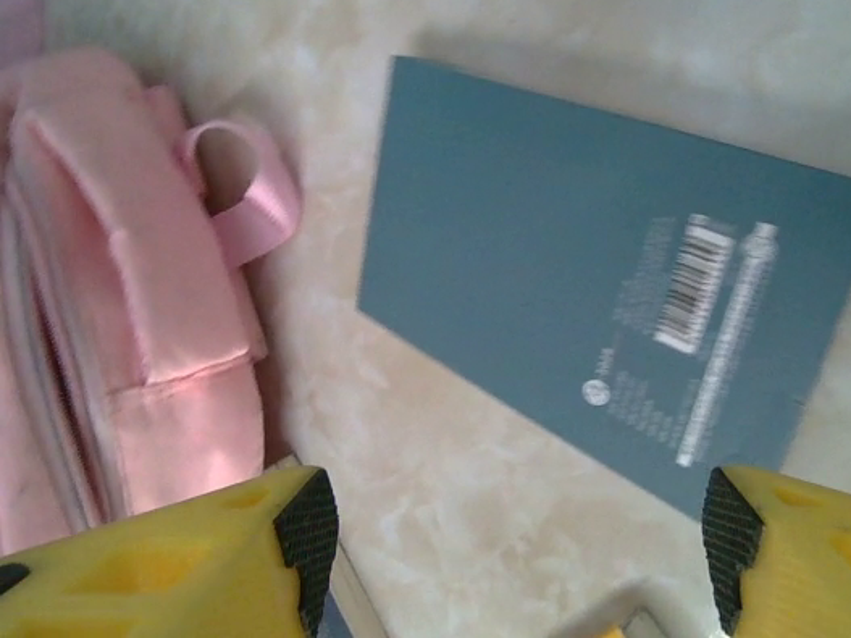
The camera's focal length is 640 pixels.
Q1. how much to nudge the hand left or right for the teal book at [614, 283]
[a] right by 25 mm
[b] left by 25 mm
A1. [a]

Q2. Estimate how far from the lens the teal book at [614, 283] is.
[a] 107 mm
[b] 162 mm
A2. [b]

